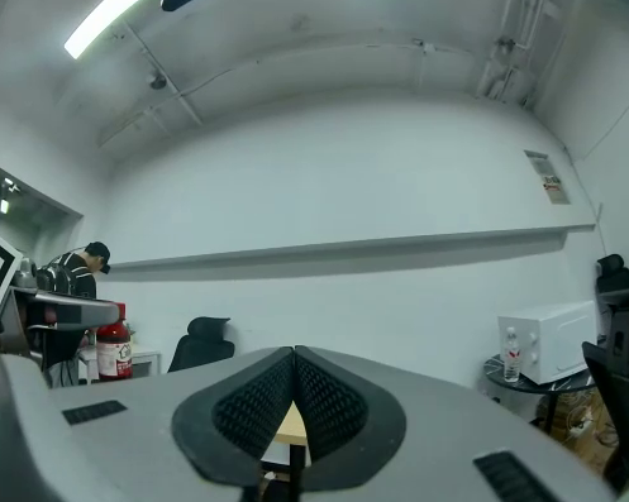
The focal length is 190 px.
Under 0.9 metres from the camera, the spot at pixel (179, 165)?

no

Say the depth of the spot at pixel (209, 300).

124.1 centimetres

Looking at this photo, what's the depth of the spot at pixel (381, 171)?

122.7 centimetres

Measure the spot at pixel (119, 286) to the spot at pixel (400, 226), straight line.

261.2 centimetres

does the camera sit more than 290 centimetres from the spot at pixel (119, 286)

no

